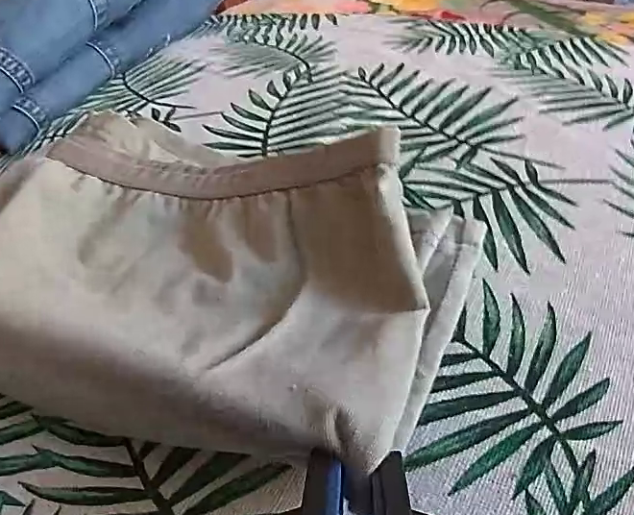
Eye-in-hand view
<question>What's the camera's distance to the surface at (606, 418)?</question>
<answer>around 16.1 centimetres</answer>
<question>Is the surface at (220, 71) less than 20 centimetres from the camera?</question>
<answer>no</answer>
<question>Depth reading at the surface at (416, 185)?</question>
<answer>around 26.7 centimetres</answer>
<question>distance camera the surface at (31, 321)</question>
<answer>around 17.0 centimetres</answer>
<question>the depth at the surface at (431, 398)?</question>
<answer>around 17.7 centimetres</answer>
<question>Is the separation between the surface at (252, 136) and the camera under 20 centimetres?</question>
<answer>no</answer>
